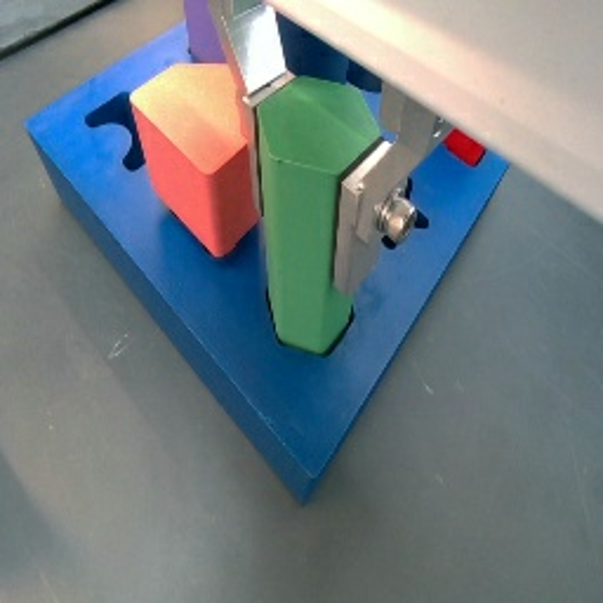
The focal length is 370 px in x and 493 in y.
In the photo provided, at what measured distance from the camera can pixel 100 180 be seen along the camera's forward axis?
200 millimetres

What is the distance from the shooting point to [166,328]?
209 mm

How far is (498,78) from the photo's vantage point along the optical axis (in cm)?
6.4

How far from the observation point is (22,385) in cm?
20.4

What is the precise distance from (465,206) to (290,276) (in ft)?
0.427

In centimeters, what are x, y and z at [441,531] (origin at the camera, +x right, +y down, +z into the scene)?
(7.6, 8.9, 18.8)

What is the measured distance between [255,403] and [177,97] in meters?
0.104

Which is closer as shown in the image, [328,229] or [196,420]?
[328,229]

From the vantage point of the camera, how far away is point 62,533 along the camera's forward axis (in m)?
0.176

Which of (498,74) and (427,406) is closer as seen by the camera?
(498,74)

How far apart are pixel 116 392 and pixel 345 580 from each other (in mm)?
143

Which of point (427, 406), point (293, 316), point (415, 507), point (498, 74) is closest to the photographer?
point (498, 74)

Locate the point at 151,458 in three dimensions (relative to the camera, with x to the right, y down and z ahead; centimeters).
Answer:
(-7.6, 6.2, 19.3)

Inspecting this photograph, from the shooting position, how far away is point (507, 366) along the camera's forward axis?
9.04 inches

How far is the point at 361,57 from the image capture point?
0.082m

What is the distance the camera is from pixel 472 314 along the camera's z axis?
244 mm

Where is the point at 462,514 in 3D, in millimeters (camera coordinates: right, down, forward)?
(89, 85, 192)

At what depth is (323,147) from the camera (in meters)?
0.113

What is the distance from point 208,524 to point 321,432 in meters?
0.074

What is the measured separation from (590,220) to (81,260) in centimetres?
37.6

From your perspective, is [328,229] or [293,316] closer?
[328,229]

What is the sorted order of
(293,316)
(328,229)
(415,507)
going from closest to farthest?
1. (328,229)
2. (293,316)
3. (415,507)

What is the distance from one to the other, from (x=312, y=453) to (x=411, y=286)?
0.274 feet
